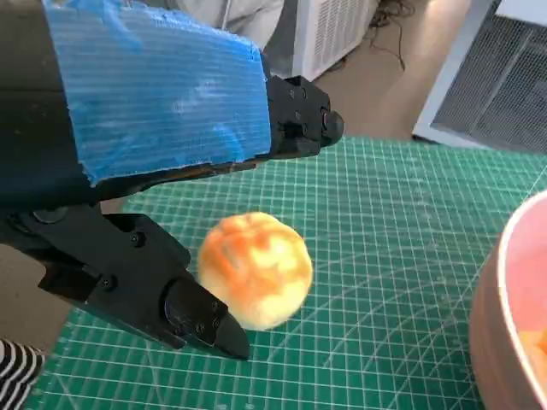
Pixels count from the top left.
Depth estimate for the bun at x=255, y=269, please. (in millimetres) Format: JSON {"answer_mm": 195}
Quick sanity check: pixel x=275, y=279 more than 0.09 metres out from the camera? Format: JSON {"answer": true}
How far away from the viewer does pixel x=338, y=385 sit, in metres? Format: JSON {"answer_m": 0.200}
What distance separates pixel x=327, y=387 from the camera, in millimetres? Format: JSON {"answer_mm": 199}
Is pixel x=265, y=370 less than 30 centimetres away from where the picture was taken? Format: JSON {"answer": true}
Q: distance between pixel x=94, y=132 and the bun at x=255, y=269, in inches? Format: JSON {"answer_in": 5.8}
